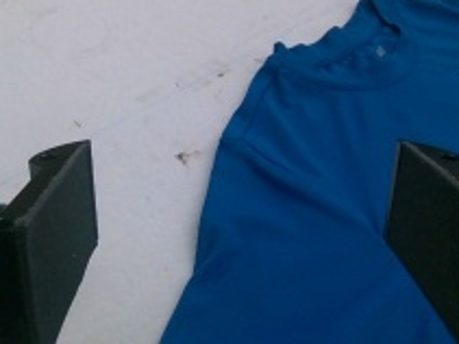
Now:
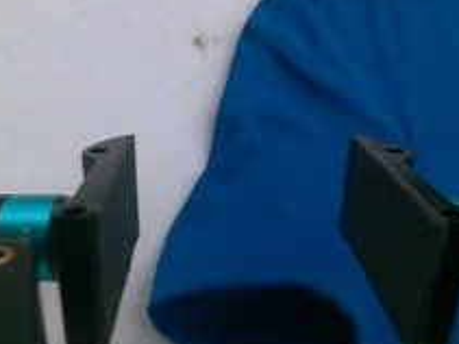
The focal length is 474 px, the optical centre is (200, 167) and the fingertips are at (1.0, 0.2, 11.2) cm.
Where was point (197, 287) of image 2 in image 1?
out of view
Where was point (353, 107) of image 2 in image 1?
[324, 206]
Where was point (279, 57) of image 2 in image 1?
[253, 165]
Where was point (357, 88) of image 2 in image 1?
[328, 186]
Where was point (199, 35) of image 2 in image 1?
[181, 150]
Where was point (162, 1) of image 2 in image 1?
[148, 122]
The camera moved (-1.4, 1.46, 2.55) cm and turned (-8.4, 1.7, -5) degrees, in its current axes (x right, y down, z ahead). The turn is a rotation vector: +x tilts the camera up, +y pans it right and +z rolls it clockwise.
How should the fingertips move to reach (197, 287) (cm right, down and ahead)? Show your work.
Match in image 1: out of view, so can't triangulate
Depth ≈ 14.5 cm
Right of the camera = (x - centre x) * depth / focal length = (197 - 200) * 14.5 / 474 = -0.1 cm
Down from the camera = (y - centre y) * depth / focal length = (287 - 167) * 14.5 / 474 = 3.7 cm
Offset = (right, down, depth) - fingertips = (-0.1, 3.7, 14.5) - (1.0, 0.2, 11.2) = (-1.1, 3.5, 3.3) cm
Between the fingers? no
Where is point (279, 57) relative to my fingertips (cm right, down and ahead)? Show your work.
Match in image 1: (253, 165)
Lens distortion: small
Corrected for the turn = (253, 165) rotated by (8.4, -1.7, 5) degrees = (242, 99)
Disparity in y = 99 - 57 = 42 px
Pixels from centre = 99 - 167 = -68 px
Depth = (focal length * move down - pixels from centre * move ahead) / disparity = (474 * 1.46 - (-68) * 2.55) / 42 = (692.04 - (-173.4)) / 42 = 865.44 / 42 = 20.6 cm
Right of the camera = (x - centre x) * depth / focal length = (279 - 200) * 20.6 / 474 = 3.4 cm
Down from the camera = (y - centre y) * depth / focal length = (57 - 167) * 20.6 / 474 = -4.8 cm
Offset = (right, down, depth) - fingertips = (3.4, -4.8, 20.6) - (1.0, 0.2, 11.2) = (2.4, -5.0, 9.4) cm
Between the fingers? no
